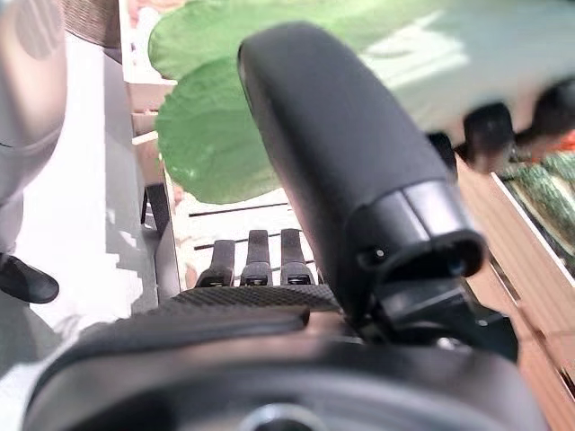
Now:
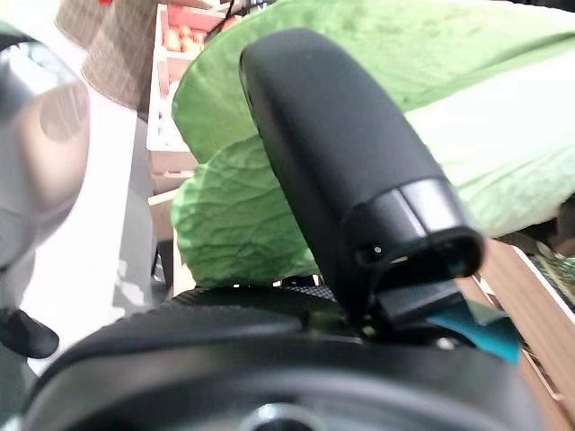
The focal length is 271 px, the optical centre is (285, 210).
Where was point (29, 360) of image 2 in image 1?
[31, 304]
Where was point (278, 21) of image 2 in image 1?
out of view
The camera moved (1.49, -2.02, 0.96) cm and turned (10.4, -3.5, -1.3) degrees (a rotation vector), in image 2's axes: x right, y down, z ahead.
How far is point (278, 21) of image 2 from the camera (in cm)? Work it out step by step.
Same point in image 1: out of view, so can't triangulate
Depth by eye ≈ 10.4 cm
